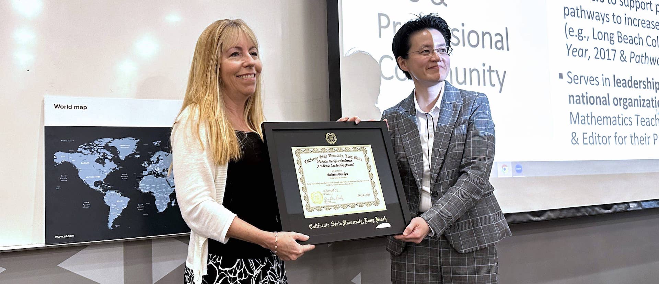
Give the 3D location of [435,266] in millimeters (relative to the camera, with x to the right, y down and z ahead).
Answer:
(342, 402, 1515)

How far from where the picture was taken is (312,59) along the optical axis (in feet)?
6.65

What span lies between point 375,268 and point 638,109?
2.02 m

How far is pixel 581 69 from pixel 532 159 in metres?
0.68

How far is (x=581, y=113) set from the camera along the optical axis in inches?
104

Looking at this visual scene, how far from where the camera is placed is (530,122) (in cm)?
244

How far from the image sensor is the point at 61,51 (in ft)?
5.17

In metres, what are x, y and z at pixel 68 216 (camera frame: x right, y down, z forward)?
(-0.86, 0.25, 1.54)

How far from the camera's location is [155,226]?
166 centimetres

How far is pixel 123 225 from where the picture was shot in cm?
161

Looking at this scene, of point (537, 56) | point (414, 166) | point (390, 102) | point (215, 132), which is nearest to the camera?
point (215, 132)

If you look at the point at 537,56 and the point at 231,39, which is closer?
the point at 231,39

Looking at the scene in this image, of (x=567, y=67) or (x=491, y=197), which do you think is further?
(x=567, y=67)

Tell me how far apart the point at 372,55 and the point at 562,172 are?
1.31m

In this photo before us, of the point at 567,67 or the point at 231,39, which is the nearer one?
the point at 231,39

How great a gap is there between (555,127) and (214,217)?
6.67ft

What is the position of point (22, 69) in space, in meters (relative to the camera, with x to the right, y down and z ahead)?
(-1.00, -0.23, 1.52)

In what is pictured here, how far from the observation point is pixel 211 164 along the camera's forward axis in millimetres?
1229

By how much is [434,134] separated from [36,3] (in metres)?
1.39

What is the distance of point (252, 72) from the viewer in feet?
4.50

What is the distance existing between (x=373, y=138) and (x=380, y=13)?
2.52 ft

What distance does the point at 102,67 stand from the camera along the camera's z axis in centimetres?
162

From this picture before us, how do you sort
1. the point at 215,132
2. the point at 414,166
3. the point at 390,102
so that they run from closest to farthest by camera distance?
the point at 215,132 → the point at 414,166 → the point at 390,102
